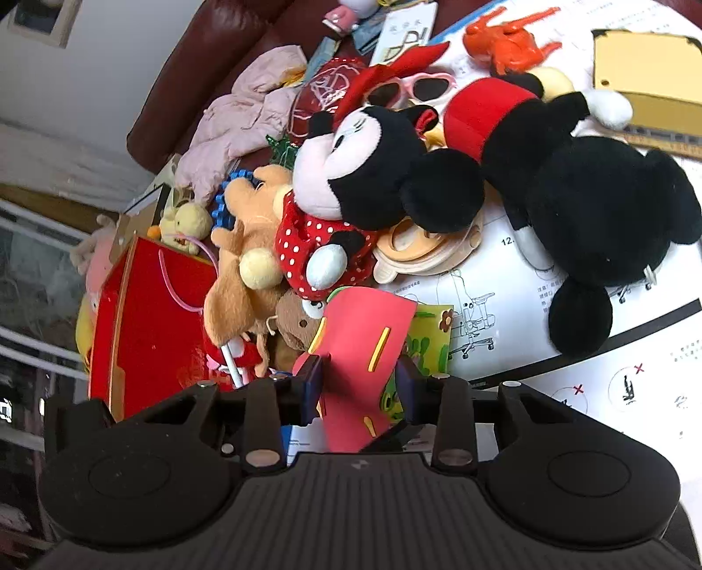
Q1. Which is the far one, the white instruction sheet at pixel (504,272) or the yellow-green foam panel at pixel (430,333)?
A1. the white instruction sheet

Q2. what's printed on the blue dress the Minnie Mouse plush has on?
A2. The dress is red, with white polka dots.

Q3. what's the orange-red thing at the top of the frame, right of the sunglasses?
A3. a small shiny toy figure

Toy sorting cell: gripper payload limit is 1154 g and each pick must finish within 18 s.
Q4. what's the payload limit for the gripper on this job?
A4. The gripper payload limit is 1154 g.

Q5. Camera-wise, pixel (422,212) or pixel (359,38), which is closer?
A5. pixel (422,212)

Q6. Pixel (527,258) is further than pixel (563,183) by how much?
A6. 2.9 inches

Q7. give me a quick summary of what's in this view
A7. A black two-fingered gripper is at a red panel with yellow strips, in front of a pile of plush toys, printed sheets and other clutter.

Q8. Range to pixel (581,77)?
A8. 8.7 inches

